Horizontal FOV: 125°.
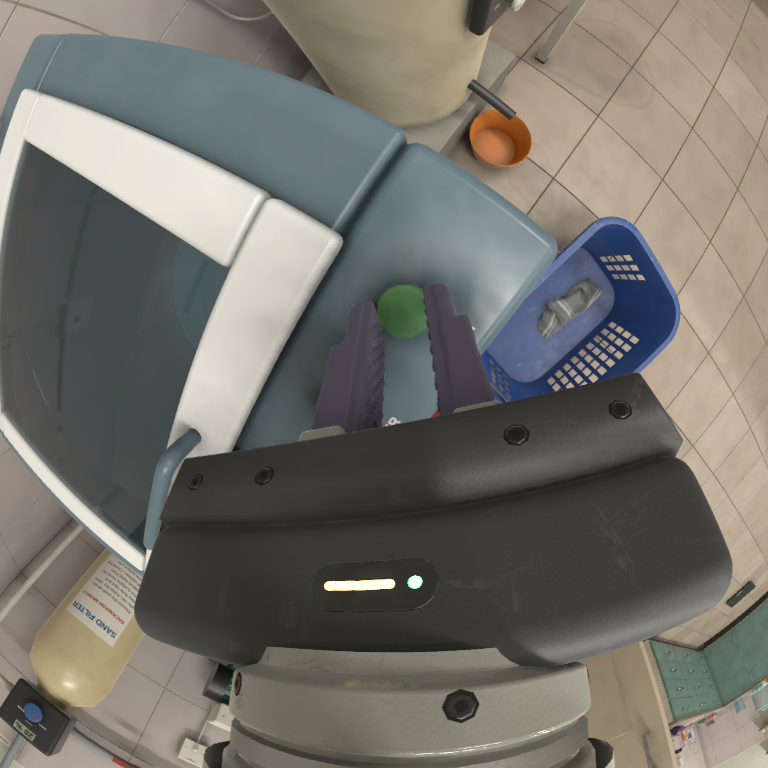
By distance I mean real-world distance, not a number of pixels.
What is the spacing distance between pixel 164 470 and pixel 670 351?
1.419 meters

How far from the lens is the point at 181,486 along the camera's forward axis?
7.3 cm

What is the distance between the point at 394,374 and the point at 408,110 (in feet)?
2.232

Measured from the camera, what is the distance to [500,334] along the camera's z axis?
103.8 cm

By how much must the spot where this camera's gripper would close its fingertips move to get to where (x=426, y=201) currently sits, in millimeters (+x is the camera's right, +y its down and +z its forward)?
(13, -59, 6)

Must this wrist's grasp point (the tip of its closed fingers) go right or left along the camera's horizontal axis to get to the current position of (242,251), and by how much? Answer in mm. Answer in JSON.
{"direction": "left", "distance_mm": 80}

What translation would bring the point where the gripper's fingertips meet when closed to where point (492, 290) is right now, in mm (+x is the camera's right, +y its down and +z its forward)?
(47, -17, 19)

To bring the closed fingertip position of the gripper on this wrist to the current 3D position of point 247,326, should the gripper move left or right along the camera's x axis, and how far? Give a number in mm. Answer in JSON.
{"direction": "left", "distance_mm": 80}

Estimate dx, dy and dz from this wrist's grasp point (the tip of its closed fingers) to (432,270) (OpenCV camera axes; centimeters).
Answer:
(1.6, -2.6, 1.9)

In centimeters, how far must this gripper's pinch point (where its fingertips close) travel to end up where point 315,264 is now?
4.9

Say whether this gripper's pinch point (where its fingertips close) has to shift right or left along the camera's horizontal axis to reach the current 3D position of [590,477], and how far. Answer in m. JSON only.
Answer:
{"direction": "right", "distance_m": 0.025}

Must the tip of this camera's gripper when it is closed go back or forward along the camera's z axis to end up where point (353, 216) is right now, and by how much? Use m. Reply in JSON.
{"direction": "forward", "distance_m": 0.019}

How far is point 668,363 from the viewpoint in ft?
3.230

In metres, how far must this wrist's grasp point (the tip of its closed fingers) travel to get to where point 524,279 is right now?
0.069

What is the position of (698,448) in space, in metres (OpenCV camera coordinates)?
(1.383, 0.284, 1.085)

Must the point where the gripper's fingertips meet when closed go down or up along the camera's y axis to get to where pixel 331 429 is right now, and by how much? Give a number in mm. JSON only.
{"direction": "down", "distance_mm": 42}

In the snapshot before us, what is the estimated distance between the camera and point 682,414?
104.4 cm

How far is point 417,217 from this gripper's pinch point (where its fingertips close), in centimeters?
5.3

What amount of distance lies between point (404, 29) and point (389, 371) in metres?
0.454

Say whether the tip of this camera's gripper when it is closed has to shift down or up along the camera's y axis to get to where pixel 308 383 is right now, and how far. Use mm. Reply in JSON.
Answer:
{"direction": "down", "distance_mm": 30}
